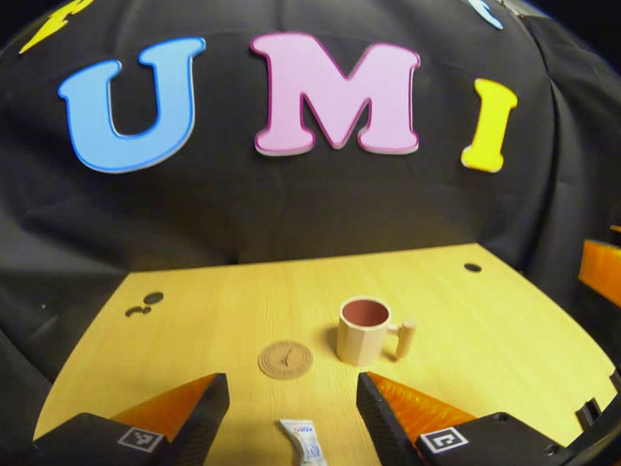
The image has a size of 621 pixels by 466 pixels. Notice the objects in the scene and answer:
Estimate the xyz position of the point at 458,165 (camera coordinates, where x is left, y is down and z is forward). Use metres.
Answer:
(-0.371, -0.202, 0.575)

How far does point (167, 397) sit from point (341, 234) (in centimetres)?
58.1

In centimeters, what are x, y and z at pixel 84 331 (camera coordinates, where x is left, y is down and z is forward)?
(48.6, 22.6, 37.2)

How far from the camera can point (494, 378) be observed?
301 millimetres

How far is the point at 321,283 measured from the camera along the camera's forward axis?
603mm

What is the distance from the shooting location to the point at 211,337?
0.418 metres

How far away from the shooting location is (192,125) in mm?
429

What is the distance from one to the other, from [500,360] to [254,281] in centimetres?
56.9

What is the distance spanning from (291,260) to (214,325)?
29.0 cm

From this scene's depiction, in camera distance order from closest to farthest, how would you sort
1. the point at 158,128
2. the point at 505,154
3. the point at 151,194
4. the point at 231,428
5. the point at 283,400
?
1. the point at 231,428
2. the point at 283,400
3. the point at 158,128
4. the point at 151,194
5. the point at 505,154

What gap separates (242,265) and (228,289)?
0.112 metres

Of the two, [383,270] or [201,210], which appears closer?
[201,210]

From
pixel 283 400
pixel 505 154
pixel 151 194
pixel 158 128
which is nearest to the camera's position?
pixel 283 400

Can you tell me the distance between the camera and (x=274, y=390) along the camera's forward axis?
31.9 centimetres

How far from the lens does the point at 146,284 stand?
569mm

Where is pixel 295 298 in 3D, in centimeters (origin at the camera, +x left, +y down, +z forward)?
(3.1, 15.7, 54.6)

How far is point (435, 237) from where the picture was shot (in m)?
0.696

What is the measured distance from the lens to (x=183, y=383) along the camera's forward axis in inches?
12.29

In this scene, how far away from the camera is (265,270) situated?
0.655m

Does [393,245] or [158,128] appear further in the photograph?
[393,245]

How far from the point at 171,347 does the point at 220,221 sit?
325 mm

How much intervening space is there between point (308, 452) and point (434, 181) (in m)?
0.658

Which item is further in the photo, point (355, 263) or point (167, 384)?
point (355, 263)
